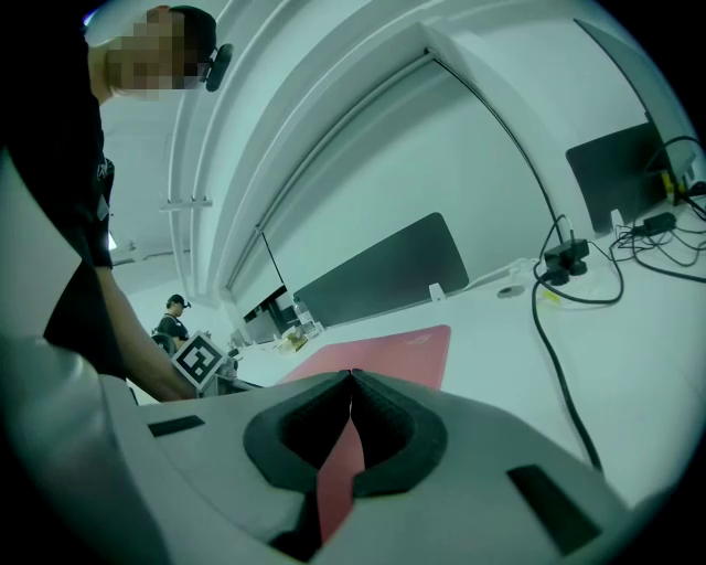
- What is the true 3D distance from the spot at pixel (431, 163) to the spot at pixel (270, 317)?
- 4.4 feet
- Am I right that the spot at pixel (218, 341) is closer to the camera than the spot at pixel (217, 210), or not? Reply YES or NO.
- NO
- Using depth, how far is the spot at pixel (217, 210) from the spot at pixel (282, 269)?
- 2.9 feet
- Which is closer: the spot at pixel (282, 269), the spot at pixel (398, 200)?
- the spot at pixel (398, 200)
